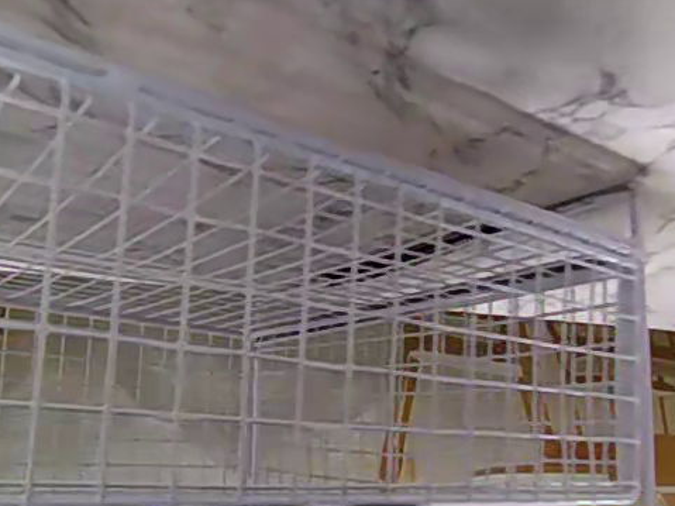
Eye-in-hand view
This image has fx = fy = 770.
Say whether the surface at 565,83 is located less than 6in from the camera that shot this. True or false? false
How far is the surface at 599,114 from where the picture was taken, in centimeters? 21.9cm
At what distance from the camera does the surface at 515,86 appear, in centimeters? 20.7cm
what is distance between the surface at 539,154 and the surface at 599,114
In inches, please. 1.2in
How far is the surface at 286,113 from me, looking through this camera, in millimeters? 224mm
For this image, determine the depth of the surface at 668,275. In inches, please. 15.1in
